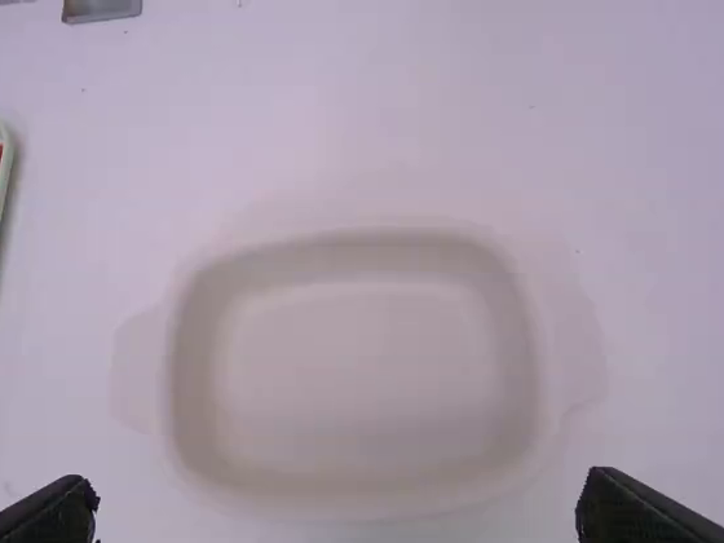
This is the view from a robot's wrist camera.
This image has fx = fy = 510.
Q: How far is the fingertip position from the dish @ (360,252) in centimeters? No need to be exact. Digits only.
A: 20
